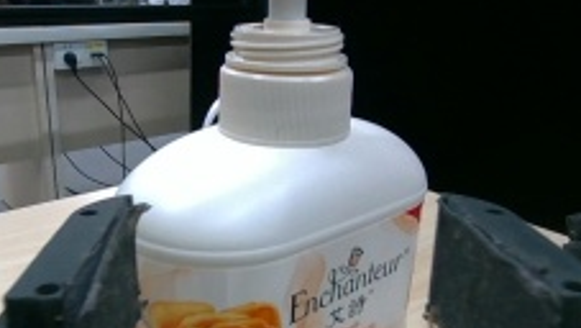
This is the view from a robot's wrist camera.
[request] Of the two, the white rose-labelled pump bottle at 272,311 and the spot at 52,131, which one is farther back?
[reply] The spot at 52,131, I'd say.
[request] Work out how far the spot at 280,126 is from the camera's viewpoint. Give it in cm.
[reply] Somewhere near 14 centimeters.
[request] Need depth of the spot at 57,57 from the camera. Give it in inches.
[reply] Somewhere near 65 inches.
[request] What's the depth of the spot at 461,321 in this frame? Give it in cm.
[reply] Roughly 10 centimeters from the viewpoint.
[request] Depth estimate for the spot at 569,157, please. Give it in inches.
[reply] It's 46 inches away.
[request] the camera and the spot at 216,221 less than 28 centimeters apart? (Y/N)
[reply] Y
